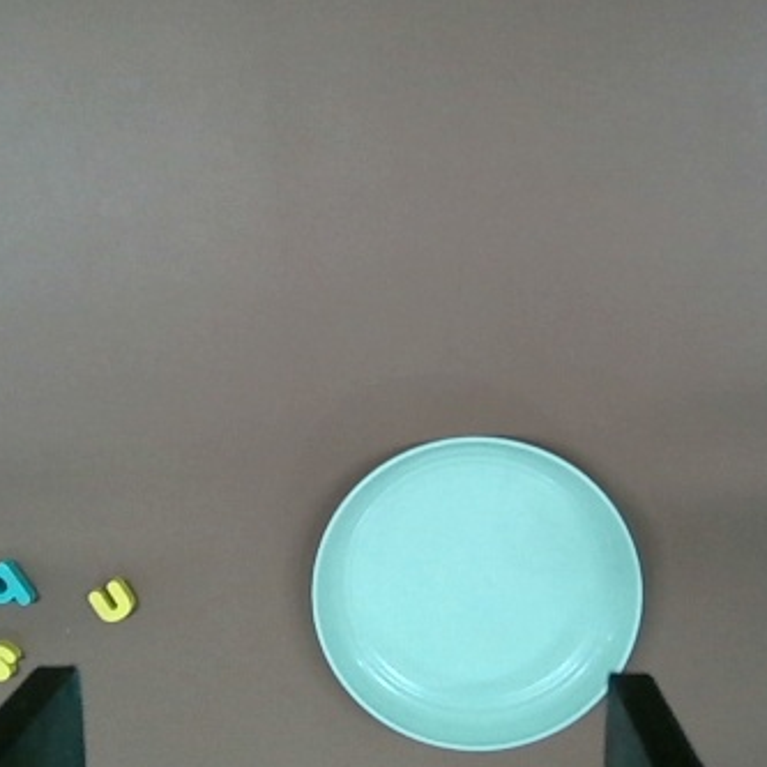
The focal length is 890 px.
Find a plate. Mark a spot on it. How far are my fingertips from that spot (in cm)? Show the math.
Where the fingertips would meet: pixel (352, 692), depth ≈ 16.4 cm
Plate: pixel (480, 565), depth ≈ 55.4 cm
Ahead = object depth − fingertip depth = 55.4 − 16.4 = 39.0 cm
Right of the fingertips ≈ 5.4 cm
Down from the fingertips ≈ 6.3 cm
Total distance = √(ahead² + right² + down²) = √(39.0² + 5.4² + 6.3²) = 39.9 cm
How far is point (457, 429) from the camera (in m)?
0.545
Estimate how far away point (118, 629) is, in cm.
57.4
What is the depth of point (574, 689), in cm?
54.8
